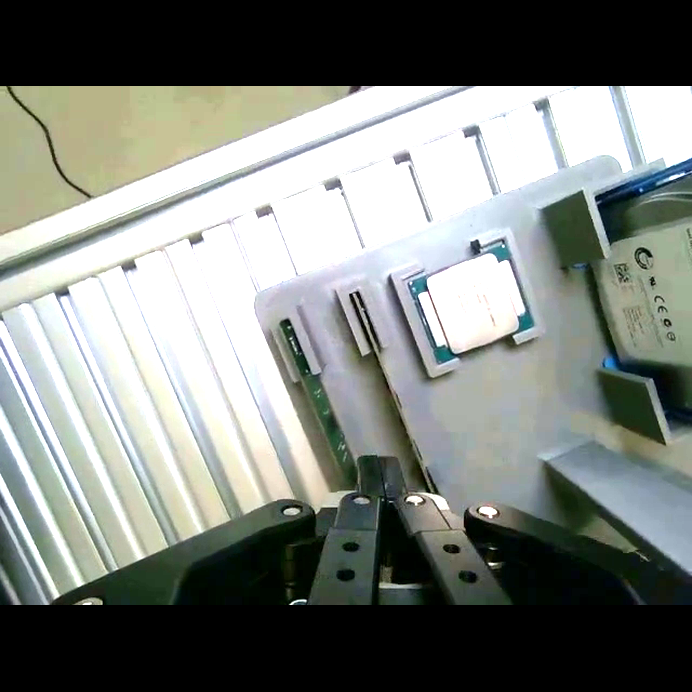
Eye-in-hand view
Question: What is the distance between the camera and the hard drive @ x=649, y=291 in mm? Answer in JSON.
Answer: {"value_mm": 186}

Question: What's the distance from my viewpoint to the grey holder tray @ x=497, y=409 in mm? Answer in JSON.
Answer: {"value_mm": 235}

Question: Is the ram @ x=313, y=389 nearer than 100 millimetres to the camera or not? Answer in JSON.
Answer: {"value": false}

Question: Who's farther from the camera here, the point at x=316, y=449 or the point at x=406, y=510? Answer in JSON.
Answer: {"value": "point at x=316, y=449"}

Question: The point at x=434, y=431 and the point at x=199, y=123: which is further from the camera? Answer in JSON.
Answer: {"value": "point at x=199, y=123"}

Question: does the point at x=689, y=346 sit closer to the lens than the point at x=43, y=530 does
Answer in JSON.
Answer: {"value": true}

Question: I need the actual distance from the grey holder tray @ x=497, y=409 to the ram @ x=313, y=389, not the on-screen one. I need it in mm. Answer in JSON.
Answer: {"value_mm": 104}

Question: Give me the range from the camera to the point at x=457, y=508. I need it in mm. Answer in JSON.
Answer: {"value_mm": 239}

